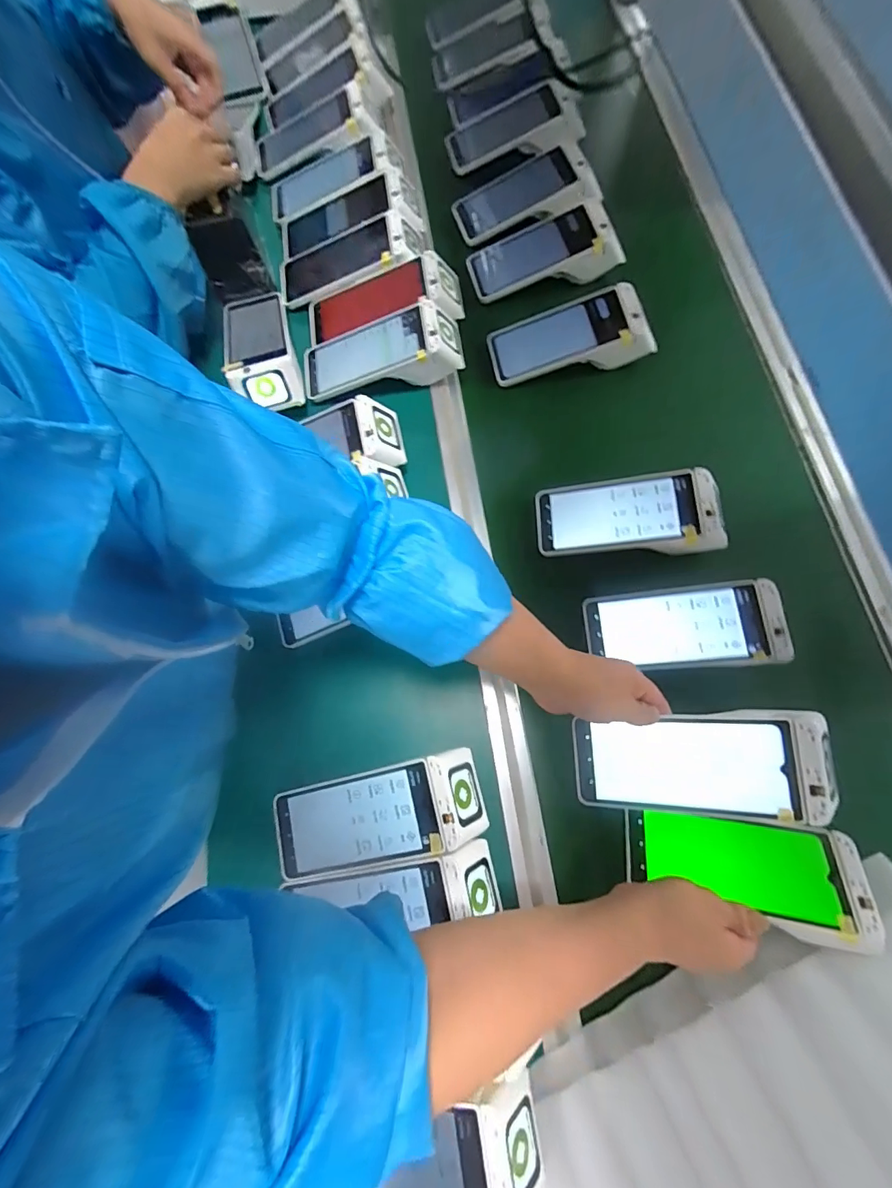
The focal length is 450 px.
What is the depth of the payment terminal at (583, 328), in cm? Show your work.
Opposite edges: (494, 375), (646, 316)
Actual size ≈ 20.8 cm
Size in the image = √((646 − 494)² + (375 − 316)²) = 163 px
Distance = focal length × actual size / size in the image = 450 × 20.8 / 163 = 57.4 cm
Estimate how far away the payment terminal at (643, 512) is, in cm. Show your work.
Opposite edges: (537, 534), (722, 508)
Actual size ≈ 21.3 cm
Size in the image = √((722 − 537)² + (534 − 508)²) = 187 px
Distance = focal length × actual size / size in the image = 450 × 21.3 / 187 = 51.3 cm
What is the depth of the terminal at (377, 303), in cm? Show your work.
Opposite edges: (309, 312), (460, 287)
Actual size ≈ 20.3 cm
Size in the image = √((460 − 309)² + (312 − 287)²) = 153 px
Distance = focal length × actual size / size in the image = 450 × 20.3 / 153 = 59.7 cm
